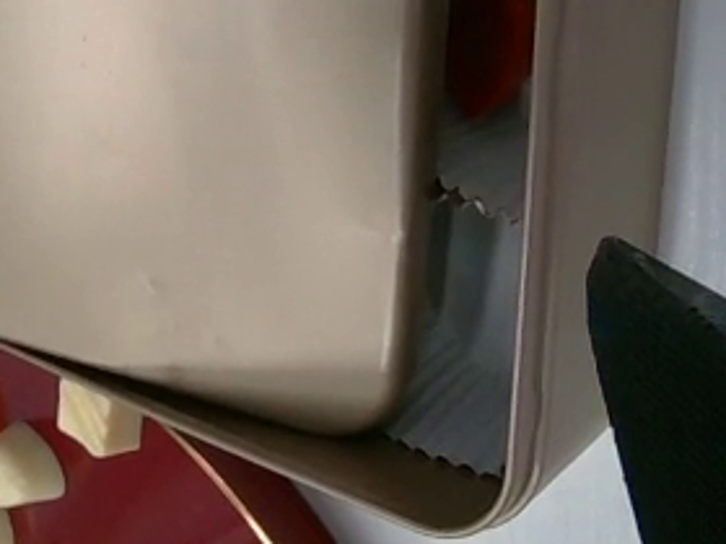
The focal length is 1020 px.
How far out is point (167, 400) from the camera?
23.8cm

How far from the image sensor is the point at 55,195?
0.225m

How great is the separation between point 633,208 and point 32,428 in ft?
0.823

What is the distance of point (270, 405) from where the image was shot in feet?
0.730

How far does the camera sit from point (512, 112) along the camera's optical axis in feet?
0.712

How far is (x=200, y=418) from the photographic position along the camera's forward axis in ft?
0.761

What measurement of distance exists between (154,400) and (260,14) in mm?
99

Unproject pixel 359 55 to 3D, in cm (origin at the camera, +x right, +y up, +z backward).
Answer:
(-0.1, 3.8, -17.8)

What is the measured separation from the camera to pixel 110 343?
23.5cm

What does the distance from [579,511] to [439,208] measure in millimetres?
82

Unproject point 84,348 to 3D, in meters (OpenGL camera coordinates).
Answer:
(-0.066, -0.018, -0.239)

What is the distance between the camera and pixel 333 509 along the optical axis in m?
0.297

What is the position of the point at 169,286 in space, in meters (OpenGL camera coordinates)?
(-0.042, -0.003, -0.221)

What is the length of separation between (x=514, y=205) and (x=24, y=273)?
0.387ft

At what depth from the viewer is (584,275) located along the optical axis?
0.187 m

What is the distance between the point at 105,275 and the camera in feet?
0.747

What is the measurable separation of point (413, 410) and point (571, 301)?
6.1 centimetres

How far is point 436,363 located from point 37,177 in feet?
0.335
